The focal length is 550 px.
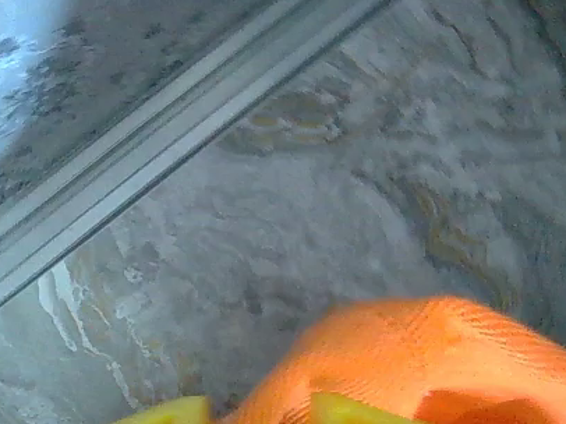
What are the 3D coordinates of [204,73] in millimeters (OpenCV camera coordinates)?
(-41, -72, 282)

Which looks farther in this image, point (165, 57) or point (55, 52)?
point (165, 57)

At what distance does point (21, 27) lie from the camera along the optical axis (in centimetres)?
19.7

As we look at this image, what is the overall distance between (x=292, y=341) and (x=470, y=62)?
16.9cm

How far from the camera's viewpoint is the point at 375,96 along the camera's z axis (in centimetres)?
28.4

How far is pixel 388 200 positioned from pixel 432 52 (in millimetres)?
81

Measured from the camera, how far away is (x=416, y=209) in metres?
0.278

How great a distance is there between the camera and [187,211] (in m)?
0.272

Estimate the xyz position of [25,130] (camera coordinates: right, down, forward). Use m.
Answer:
(-0.126, -0.040, 0.260)

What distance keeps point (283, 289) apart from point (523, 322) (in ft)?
0.389

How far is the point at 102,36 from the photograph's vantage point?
24.0 cm

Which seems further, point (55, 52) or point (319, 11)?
point (319, 11)

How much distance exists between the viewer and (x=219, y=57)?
0.284 m

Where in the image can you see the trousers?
(448, 359)

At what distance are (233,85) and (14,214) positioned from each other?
0.130 meters

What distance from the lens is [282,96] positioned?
282 mm

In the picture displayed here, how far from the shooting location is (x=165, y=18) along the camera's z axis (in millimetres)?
266
